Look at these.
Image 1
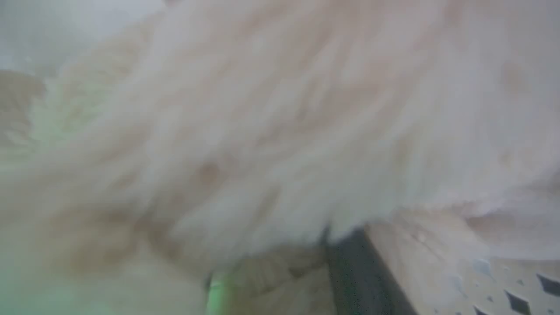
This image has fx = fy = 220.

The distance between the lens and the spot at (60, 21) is 0.118m.
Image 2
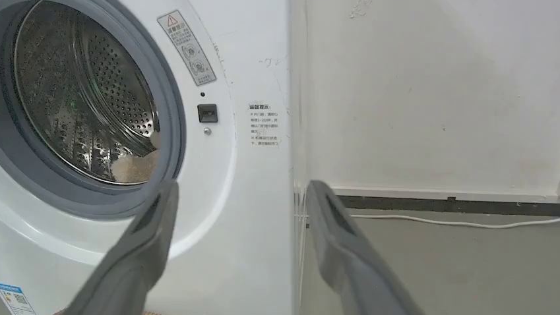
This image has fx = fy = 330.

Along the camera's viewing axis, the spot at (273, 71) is 0.319m out.
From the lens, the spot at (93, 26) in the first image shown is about 0.121m away.
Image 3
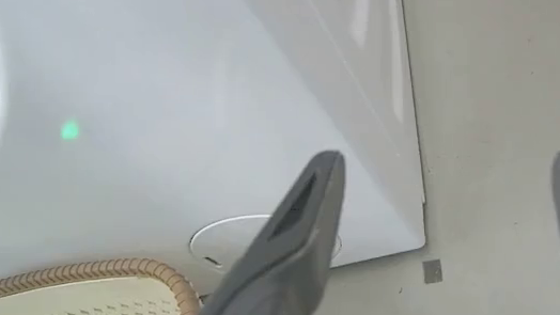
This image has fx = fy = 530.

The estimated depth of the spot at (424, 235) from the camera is 0.426m.
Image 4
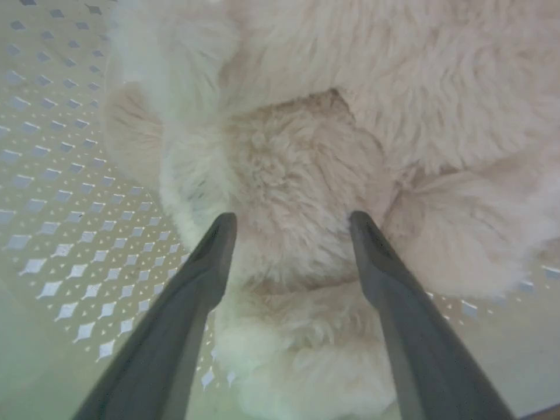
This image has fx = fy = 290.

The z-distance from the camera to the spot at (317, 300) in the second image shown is 0.703m.
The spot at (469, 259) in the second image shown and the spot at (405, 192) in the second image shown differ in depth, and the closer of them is the spot at (469, 259) in the second image shown.
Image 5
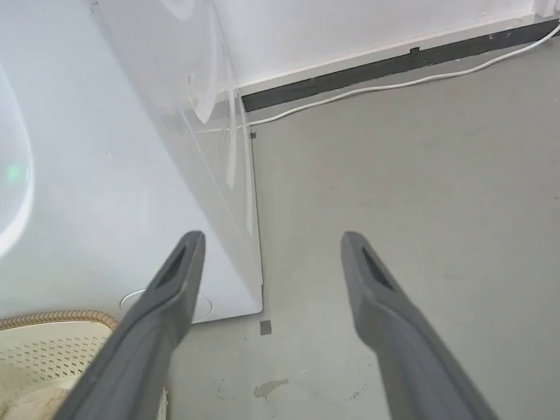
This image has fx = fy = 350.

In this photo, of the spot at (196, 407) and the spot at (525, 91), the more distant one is the spot at (525, 91).
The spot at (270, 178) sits 0.676m from the camera.
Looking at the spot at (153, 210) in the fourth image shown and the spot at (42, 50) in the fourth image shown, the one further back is the spot at (153, 210) in the fourth image shown.
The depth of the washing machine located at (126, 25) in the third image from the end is 0.249m.
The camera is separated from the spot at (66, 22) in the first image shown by 0.118m.
